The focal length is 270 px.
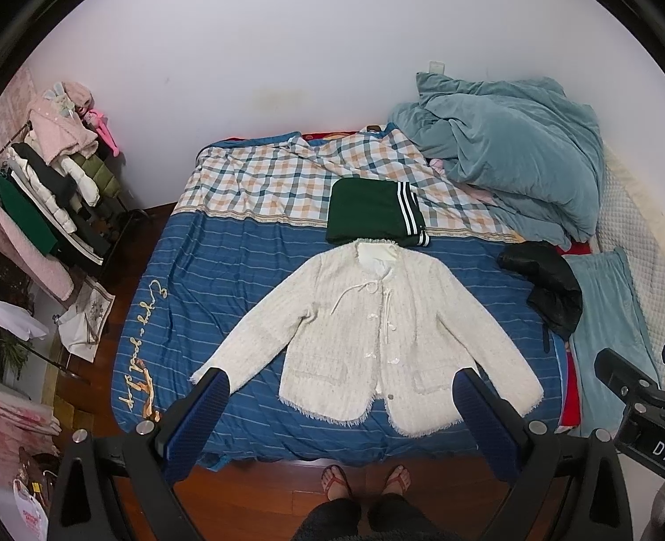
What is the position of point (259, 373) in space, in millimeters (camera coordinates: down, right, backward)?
(266, -192, -644)

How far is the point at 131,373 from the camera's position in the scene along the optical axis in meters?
0.631

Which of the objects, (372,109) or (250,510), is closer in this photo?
(250,510)

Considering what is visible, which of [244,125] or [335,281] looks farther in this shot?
[244,125]

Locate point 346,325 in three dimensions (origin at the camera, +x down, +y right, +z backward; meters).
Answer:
(0.146, 0.038, -0.707)

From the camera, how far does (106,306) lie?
1363 mm

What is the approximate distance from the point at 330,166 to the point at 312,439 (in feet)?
3.126

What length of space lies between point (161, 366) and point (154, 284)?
0.297m

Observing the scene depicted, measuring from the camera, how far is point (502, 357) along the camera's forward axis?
0.604 meters

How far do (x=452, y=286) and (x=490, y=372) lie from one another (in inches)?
10.85

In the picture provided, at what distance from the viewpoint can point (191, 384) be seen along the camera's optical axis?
62.2 centimetres

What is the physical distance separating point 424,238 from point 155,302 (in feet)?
2.979

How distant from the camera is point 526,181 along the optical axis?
28.86 inches

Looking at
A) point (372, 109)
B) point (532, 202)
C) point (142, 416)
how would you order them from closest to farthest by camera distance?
point (142, 416)
point (532, 202)
point (372, 109)

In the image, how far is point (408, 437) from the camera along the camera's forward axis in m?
0.537

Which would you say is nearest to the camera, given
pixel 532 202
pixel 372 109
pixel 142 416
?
pixel 142 416

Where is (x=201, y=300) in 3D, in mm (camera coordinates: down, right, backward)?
(89, -408, -764)

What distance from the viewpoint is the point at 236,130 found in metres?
1.263

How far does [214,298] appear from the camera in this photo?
77.2 centimetres

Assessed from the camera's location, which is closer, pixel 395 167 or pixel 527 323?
pixel 527 323

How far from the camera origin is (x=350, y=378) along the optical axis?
0.618 metres

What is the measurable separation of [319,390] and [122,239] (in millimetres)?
2023

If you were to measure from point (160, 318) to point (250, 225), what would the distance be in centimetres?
44.7
